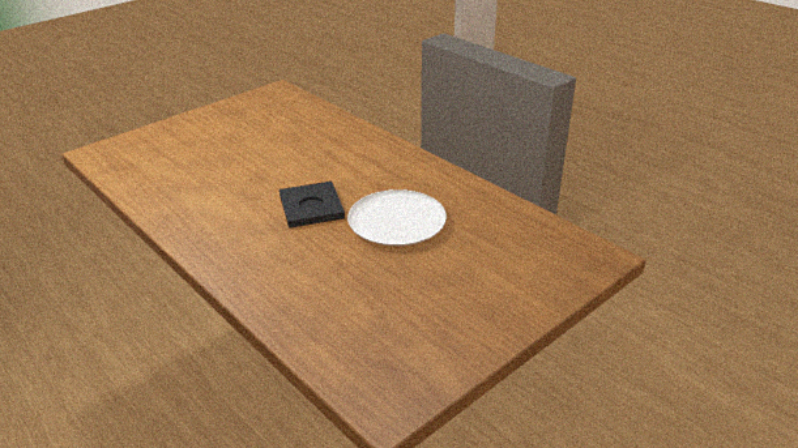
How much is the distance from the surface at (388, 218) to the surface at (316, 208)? 0.131 metres
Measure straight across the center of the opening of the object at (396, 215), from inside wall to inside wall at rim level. 0.167 metres
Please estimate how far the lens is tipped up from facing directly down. 56°
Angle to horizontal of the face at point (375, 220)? 0°
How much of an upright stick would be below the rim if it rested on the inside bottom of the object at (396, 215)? 0.011 metres
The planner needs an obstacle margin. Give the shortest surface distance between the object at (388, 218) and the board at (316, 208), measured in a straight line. 0.008 metres
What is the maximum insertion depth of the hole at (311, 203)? 0.007 metres
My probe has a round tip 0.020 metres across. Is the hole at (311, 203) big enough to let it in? yes
